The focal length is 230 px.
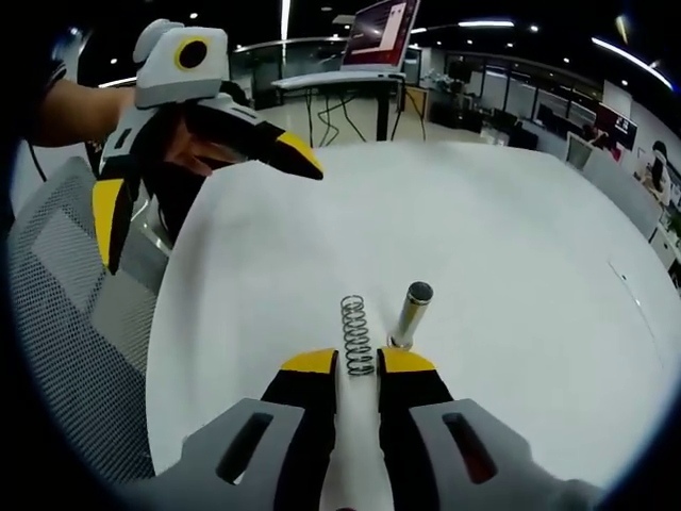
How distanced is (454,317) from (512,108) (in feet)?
17.478

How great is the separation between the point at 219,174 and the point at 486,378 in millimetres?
460

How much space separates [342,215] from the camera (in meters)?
0.235

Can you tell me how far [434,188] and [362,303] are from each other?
0.205 metres

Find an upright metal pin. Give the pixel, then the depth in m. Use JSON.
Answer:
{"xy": [410, 311], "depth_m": 0.098}

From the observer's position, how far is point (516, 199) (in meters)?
0.278

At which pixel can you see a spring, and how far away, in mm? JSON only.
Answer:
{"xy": [359, 320], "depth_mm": 146}

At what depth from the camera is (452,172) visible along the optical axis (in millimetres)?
328

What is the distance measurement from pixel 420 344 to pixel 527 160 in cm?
67.1

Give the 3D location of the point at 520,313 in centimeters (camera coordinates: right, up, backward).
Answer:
(14.1, -5.0, -14.0)

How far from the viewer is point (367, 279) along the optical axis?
0.173 m

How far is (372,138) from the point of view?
270.7 centimetres

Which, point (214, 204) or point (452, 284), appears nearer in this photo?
point (452, 284)

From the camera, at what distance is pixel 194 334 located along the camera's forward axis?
13.2 cm

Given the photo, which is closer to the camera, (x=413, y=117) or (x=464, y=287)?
(x=464, y=287)

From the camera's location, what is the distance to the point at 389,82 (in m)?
0.368

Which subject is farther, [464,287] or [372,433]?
[464,287]

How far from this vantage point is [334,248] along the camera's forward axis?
198 mm

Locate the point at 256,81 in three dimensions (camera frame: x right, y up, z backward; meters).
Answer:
(-2.001, 3.738, -3.569)
